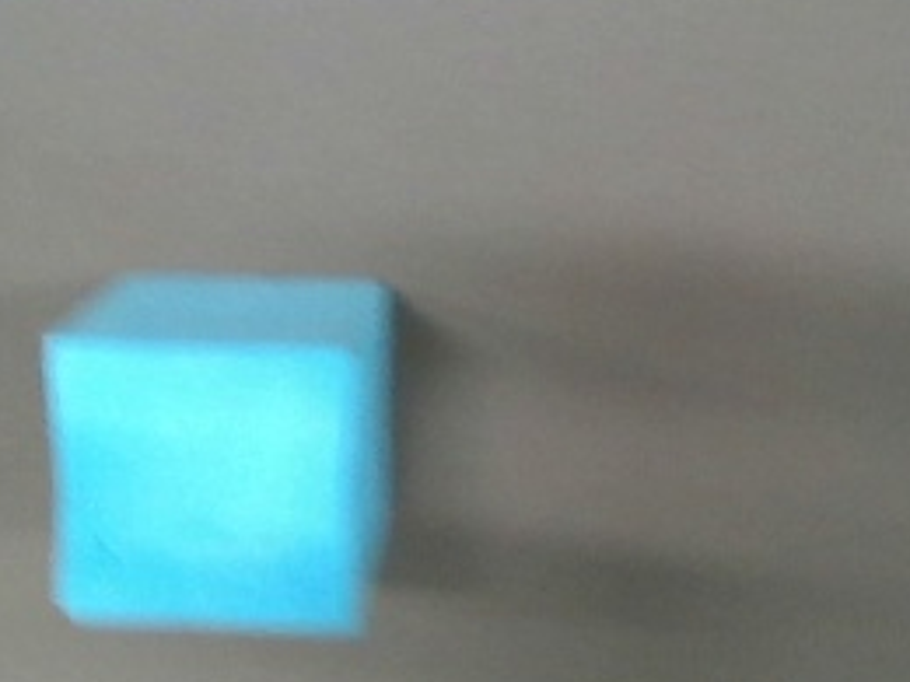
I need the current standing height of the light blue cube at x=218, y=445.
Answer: About 6.1 cm.
